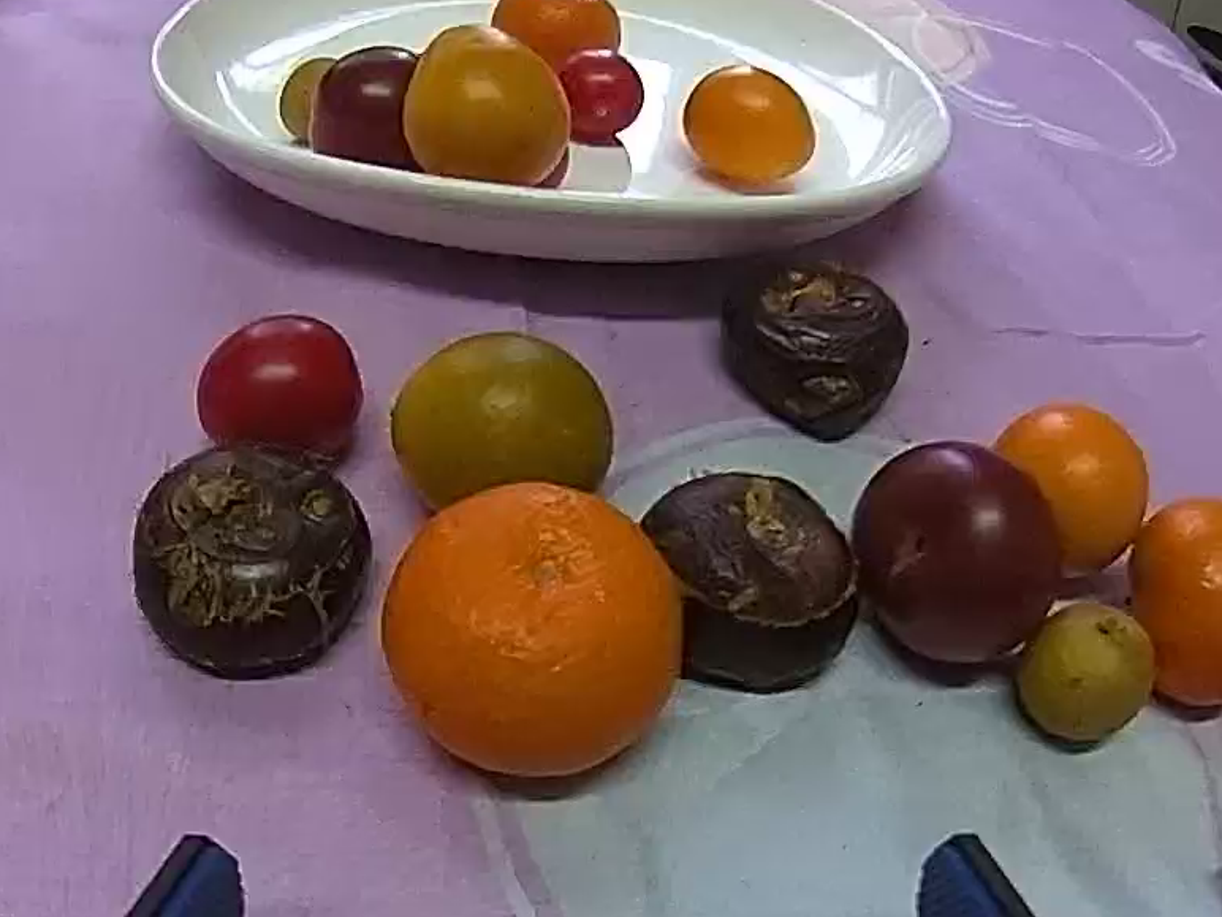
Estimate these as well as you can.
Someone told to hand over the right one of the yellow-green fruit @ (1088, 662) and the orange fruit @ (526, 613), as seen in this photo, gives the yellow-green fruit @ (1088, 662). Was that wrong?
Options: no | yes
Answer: no
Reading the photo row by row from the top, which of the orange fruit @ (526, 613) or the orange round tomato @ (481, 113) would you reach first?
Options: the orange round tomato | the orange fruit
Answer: the orange round tomato
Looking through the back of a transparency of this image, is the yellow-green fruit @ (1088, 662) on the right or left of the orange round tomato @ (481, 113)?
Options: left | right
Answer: left
